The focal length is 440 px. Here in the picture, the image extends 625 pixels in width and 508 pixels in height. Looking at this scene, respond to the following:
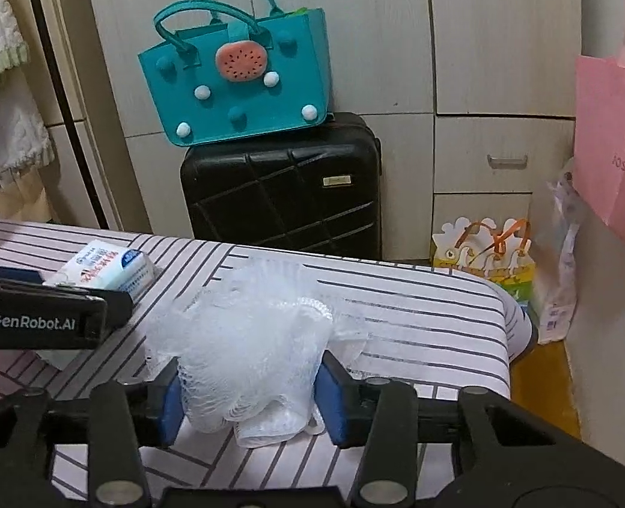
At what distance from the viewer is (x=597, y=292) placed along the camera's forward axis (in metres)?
0.816

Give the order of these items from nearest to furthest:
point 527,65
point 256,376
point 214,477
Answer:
point 256,376
point 214,477
point 527,65

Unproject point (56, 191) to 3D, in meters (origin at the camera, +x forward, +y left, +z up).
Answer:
(1.169, 0.756, 0.193)

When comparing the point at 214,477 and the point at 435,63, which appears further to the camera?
the point at 435,63

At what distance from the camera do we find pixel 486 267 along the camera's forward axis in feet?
3.113

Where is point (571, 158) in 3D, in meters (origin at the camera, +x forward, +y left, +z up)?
(0.910, -0.614, 0.222)

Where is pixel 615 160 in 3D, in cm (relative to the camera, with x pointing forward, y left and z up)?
(58.8, -49.2, 14.8)

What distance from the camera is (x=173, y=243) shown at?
0.271 m

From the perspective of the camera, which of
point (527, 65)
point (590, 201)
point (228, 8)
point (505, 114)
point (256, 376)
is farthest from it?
point (505, 114)

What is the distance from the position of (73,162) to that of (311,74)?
81.0cm

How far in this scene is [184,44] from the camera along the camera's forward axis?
2.118 ft

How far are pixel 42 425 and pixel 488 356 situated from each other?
17.0 centimetres

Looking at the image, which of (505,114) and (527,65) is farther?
(505,114)

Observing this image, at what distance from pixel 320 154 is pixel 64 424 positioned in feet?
2.261

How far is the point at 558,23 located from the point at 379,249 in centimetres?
62.8

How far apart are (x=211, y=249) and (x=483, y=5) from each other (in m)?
0.809

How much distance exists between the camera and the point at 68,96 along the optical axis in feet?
3.320

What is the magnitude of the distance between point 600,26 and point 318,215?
0.708 metres

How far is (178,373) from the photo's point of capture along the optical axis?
0.114 meters

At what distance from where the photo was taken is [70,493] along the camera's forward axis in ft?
0.423

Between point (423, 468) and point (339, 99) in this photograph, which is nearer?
point (423, 468)

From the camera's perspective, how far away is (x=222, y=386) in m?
0.116

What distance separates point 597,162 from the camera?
644 mm
